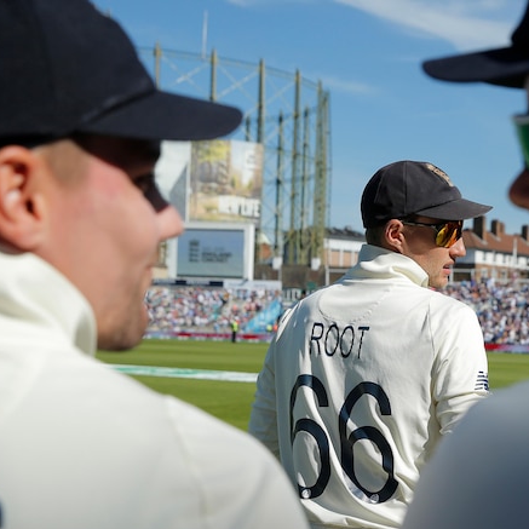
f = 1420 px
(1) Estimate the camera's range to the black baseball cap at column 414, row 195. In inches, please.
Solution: 122.4 in.
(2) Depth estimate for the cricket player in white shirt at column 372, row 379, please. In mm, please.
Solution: 2856 mm.
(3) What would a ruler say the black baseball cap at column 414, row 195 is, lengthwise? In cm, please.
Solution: 28.6 cm.
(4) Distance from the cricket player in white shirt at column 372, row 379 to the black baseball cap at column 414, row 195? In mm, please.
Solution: 479 mm.
